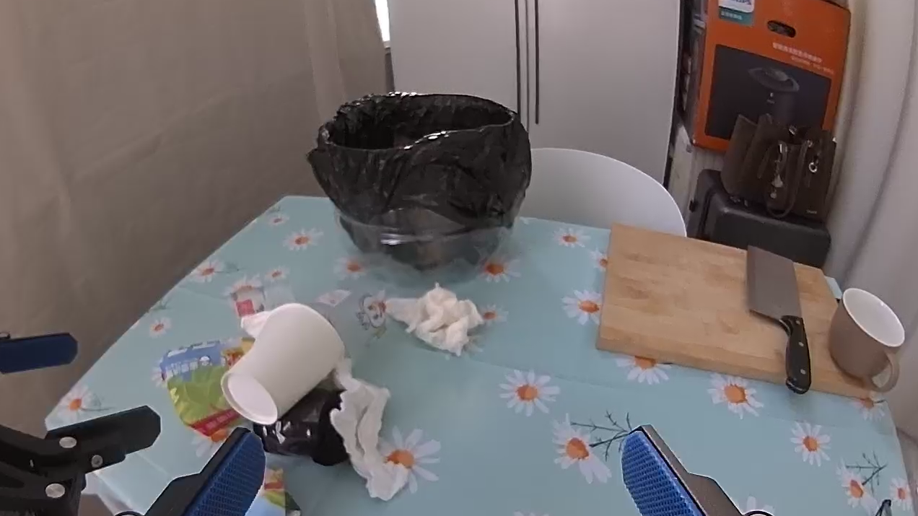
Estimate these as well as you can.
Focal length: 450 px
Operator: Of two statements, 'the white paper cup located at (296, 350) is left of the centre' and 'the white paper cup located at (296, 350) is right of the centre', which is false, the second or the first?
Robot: the second
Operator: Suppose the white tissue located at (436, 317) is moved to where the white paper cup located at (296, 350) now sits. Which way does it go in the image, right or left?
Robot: left
